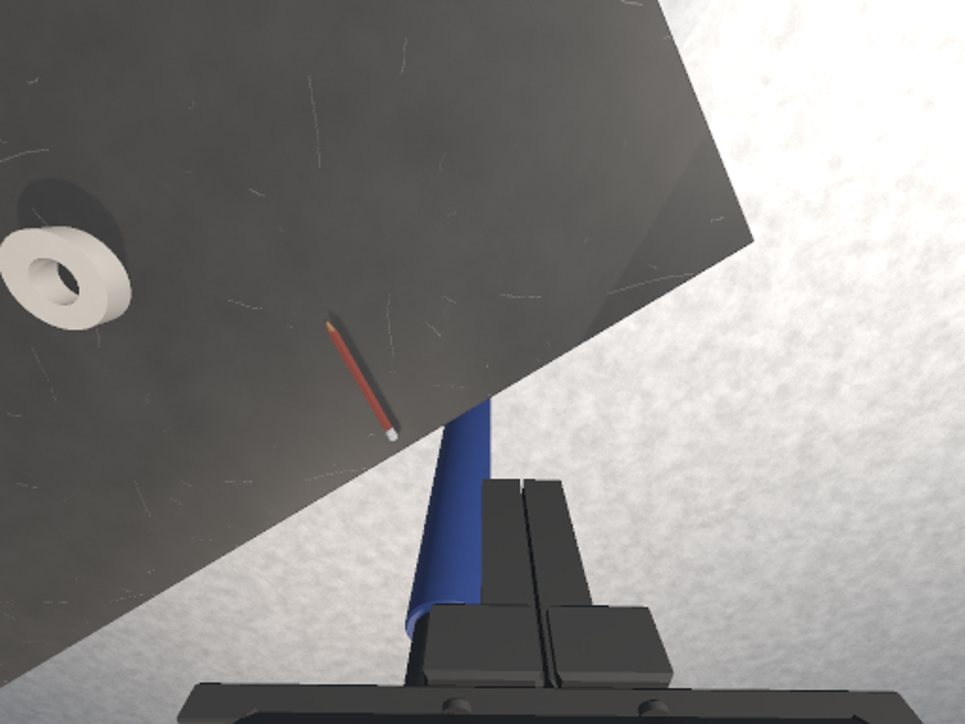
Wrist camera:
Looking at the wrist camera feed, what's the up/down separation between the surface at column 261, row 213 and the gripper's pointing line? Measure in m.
0.072 metres up
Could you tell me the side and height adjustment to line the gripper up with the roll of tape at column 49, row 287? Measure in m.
0.316 metres to the left / 0.025 metres up
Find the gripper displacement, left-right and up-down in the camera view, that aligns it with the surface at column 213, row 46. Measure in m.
0.167 metres to the left / 0.162 metres up
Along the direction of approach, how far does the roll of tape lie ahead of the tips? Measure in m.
0.171 metres
